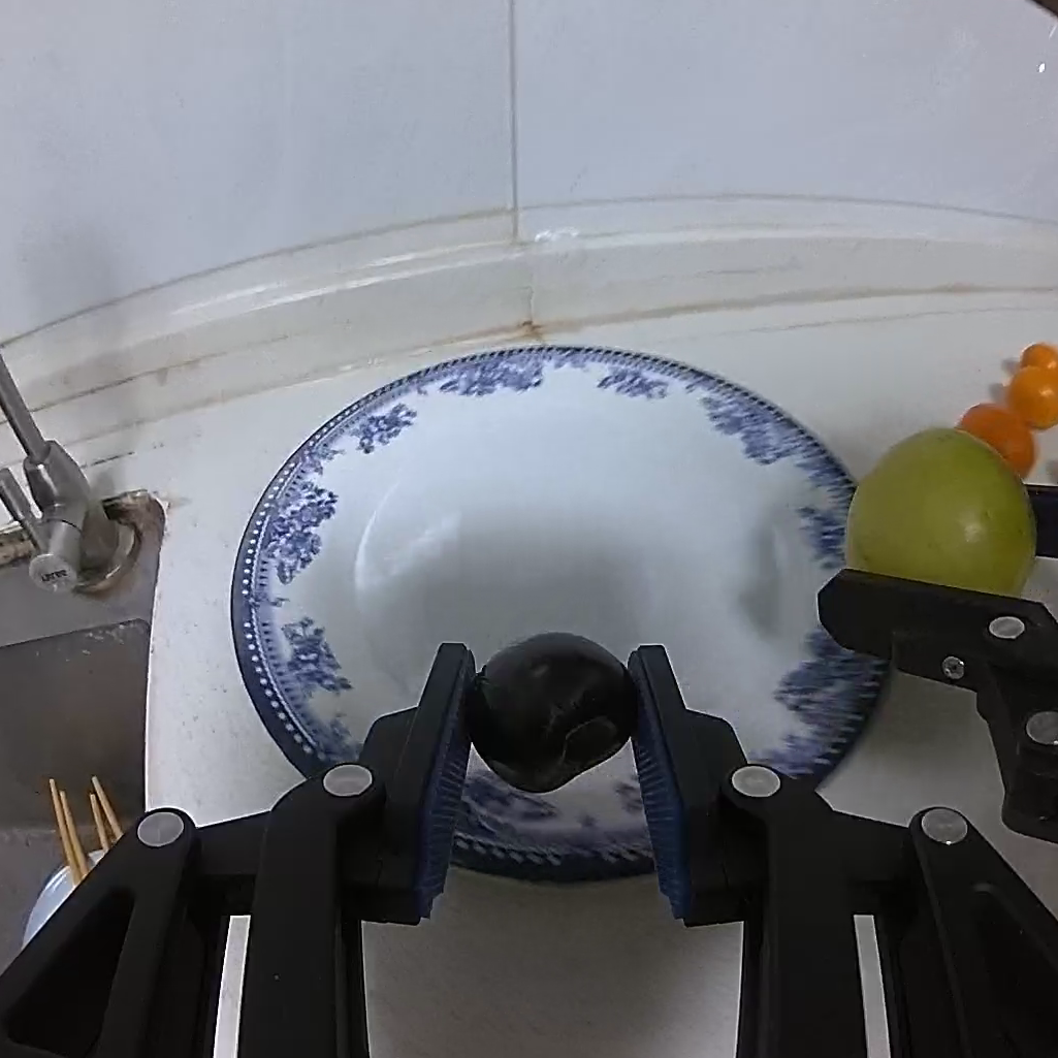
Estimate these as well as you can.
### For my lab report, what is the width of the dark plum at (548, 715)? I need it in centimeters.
Looks like 2.9 cm.

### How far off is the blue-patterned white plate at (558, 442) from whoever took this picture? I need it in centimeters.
Roughly 24.5 cm from the viewpoint.

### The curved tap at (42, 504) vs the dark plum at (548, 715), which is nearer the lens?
It's the dark plum.

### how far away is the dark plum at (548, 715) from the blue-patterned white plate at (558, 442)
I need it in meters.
roughly 0.158 m

